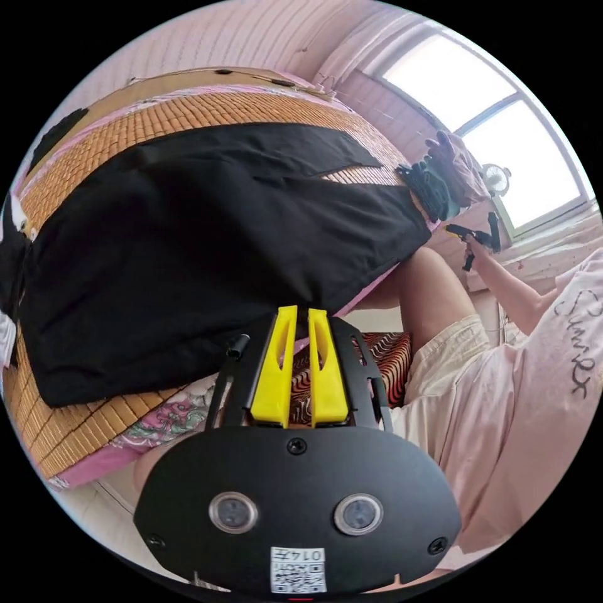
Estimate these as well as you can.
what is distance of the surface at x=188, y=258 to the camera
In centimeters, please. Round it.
19 cm

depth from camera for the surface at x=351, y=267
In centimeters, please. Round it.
31 cm

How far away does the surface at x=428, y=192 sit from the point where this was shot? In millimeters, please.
531 mm

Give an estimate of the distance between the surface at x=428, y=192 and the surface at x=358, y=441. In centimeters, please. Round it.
88 cm

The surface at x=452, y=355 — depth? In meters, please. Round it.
0.25 m

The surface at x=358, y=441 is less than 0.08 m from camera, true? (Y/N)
Y

